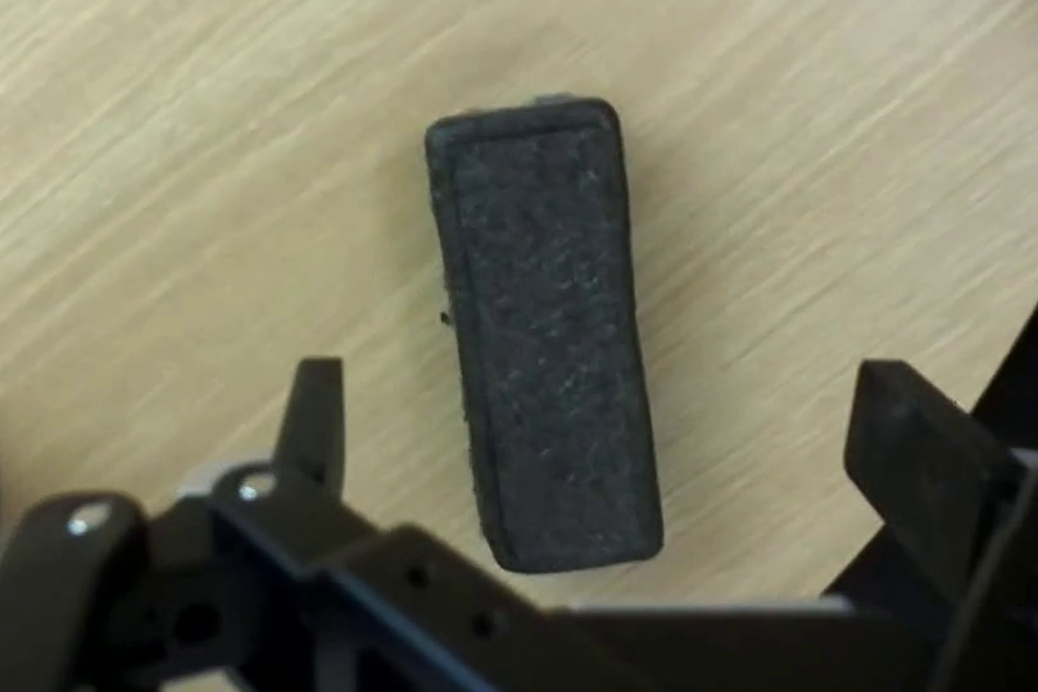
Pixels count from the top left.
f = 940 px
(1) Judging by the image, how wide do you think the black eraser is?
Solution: Approximately 4.6 centimetres
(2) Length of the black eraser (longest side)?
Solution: Approximately 12.4 centimetres
